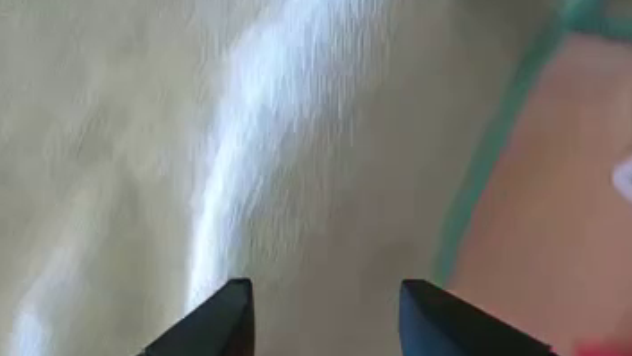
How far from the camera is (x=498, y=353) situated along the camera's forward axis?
76mm

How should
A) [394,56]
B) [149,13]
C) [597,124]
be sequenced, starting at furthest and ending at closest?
[149,13], [597,124], [394,56]

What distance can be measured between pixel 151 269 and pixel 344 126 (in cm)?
8.5

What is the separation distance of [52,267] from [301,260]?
0.285 feet

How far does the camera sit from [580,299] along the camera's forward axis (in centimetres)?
19.0

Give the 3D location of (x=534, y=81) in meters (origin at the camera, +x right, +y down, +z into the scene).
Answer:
(0.065, -0.029, 0.179)

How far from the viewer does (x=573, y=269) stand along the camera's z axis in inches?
7.42

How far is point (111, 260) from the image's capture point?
0.186 m

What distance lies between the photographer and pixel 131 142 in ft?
0.691

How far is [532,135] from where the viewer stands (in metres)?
0.183

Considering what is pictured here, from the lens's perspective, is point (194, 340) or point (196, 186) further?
point (196, 186)

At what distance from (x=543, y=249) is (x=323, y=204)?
79 millimetres

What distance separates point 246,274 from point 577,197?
0.344 ft

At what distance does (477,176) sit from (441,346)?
0.110 m

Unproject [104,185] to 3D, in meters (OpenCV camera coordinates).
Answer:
(-0.076, 0.003, 0.204)

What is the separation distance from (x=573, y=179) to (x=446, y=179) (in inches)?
1.52

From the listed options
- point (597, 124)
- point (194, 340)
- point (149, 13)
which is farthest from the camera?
point (149, 13)

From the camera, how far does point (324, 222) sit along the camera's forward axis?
16.1 cm

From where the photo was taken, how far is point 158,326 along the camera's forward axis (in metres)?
0.183

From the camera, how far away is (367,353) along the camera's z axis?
7.76 inches

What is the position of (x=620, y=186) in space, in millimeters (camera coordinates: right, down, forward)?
(91, 3, 181)

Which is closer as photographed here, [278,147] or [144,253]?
[278,147]

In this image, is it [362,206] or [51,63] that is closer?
[362,206]
